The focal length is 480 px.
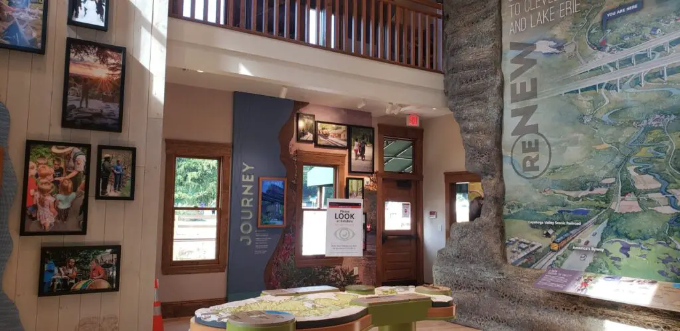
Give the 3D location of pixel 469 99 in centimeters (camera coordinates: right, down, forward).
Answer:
(184, -94, 678)

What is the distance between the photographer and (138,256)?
4395 millimetres

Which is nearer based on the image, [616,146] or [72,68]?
[72,68]

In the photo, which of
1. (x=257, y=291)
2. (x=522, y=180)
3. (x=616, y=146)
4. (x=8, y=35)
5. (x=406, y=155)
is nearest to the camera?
(x=8, y=35)

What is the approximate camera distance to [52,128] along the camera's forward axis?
4.14m

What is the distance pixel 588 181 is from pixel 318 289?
3.24 metres

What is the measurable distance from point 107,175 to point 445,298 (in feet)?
10.5

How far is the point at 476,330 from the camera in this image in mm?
6184

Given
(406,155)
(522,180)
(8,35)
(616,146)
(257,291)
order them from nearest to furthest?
(8,35), (616,146), (522,180), (257,291), (406,155)

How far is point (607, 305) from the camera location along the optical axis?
4898 mm

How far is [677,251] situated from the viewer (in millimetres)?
4539

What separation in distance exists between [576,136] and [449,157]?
363cm

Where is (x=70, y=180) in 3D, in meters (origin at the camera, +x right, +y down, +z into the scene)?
(-2.34, 0.13, 4.12)

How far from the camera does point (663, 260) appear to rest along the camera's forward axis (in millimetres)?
4613

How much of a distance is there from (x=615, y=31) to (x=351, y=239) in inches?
173

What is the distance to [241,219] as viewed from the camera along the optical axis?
725 centimetres

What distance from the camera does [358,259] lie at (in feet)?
27.7

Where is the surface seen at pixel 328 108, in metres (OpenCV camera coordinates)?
(-0.20, -0.99, 8.31)

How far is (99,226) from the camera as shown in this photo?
4246 millimetres

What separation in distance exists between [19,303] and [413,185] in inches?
276

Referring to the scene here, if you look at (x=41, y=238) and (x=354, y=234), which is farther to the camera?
(x=354, y=234)

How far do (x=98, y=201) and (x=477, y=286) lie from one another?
15.1 feet
